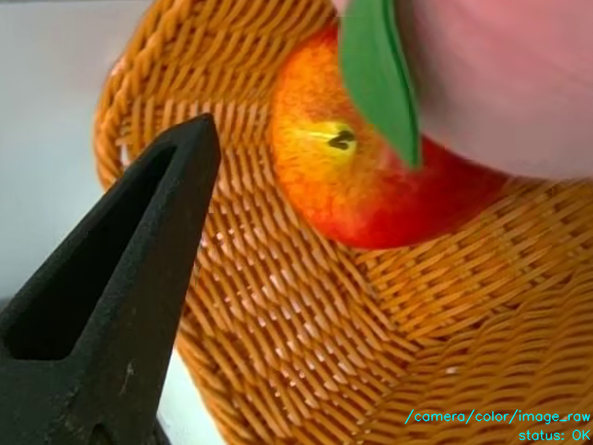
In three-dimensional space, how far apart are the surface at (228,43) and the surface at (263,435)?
0.153 metres
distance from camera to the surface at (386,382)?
0.308 metres
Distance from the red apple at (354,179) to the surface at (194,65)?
0.095 metres
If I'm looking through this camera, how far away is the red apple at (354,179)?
0.227 metres
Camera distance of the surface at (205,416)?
0.489 metres
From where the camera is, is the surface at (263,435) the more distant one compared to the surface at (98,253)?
Yes
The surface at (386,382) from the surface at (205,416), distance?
0.212 metres
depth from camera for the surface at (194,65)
0.286 metres
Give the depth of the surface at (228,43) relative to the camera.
0.279 metres
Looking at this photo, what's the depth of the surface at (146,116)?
0.304 metres
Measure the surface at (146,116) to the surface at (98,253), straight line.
0.215 metres
